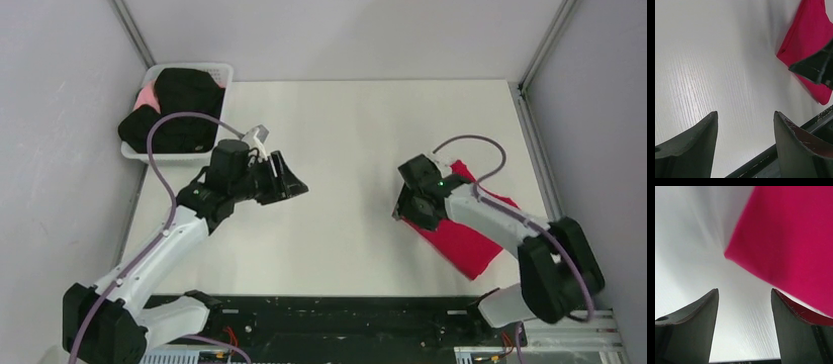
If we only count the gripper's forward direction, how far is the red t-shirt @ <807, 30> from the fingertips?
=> 13.6 inches
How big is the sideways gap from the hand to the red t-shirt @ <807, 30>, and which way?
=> right by 6.4 inches
